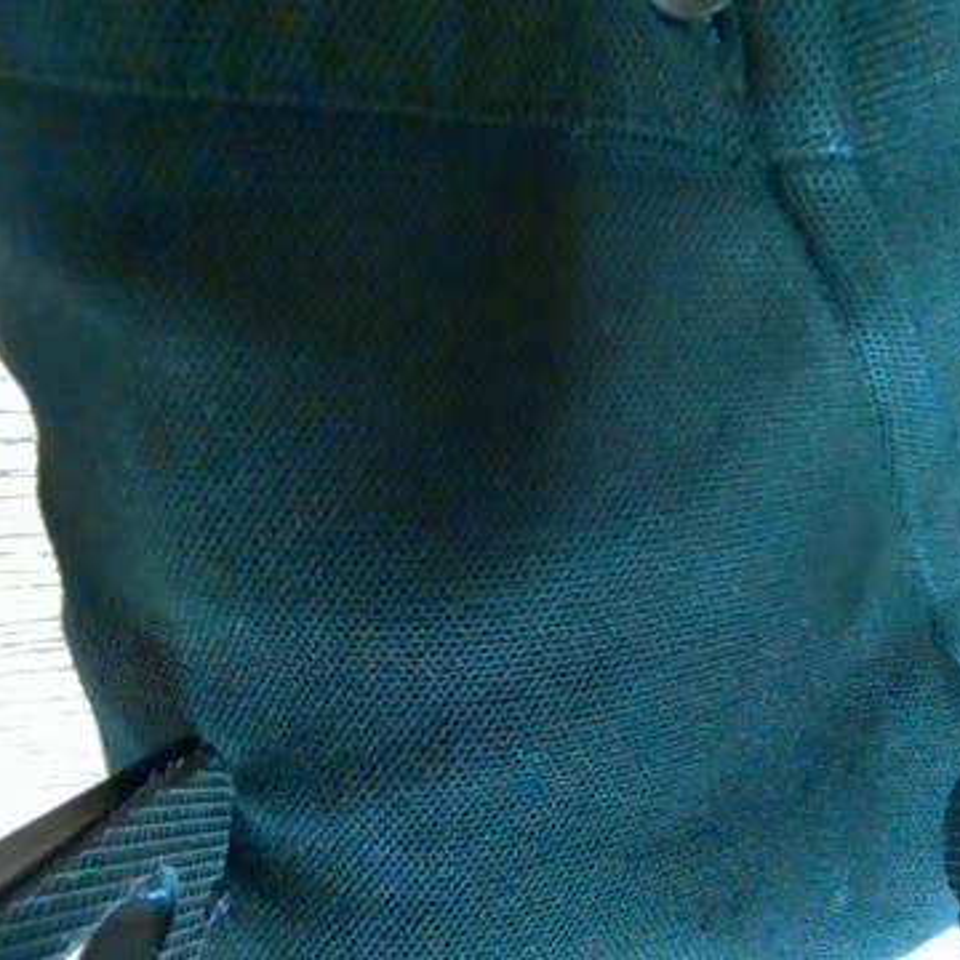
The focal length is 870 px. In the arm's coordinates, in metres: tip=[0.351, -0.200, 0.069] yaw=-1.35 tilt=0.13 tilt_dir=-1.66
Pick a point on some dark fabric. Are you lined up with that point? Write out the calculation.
Dark fabric: pixel (689, 396)
Where the gripper would land: (580, 746)
Gap right in the image ~ 0.016 m
Gap up in the image ~ 0.034 m
Image right, in the arm's axes = (cos(yaw), sin(yaw)) = (cos(-1.35), sin(-1.35)) = (0.219, -0.976)
Image up, in the arm's axes = (-sin(yaw), cos(yaw)) = (0.976, 0.219)
Move = gap right * image right + gap up * image up = 0.016 * (0.219, -0.976) + 0.034 * (0.976, 0.219) = (0.037, -0.008) m
New position = tip + move = (0.351, -0.200) + (0.037, -0.008) = (0.388, -0.208) m
Distance to move = sqrt(0.037**2 + (-0.008)**2) = 0.038 m
Lined up (within 0.02 m)? 0.038 >= 0.02, so no
